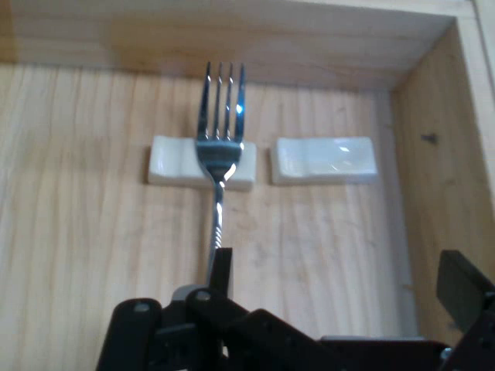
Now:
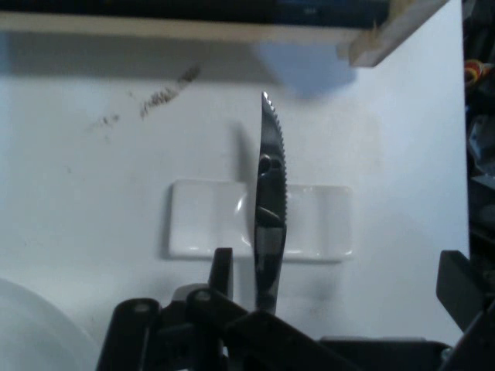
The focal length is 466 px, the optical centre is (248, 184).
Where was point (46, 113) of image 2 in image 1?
out of view
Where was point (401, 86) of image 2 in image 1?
out of view
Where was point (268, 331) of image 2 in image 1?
on the gripper
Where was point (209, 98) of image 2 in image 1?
out of view
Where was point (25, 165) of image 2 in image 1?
out of view
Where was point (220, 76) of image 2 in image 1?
out of view
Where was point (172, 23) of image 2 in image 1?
out of view
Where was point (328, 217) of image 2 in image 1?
out of view
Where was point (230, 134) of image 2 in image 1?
out of view
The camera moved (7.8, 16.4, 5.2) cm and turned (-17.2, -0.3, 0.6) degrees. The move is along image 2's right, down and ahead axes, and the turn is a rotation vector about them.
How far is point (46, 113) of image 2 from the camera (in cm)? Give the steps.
In image 1: out of view, so can't triangulate
Depth ≈ 25.3 cm
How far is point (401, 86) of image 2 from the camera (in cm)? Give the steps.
In image 1: out of view, so can't triangulate
Depth ≈ 28.1 cm
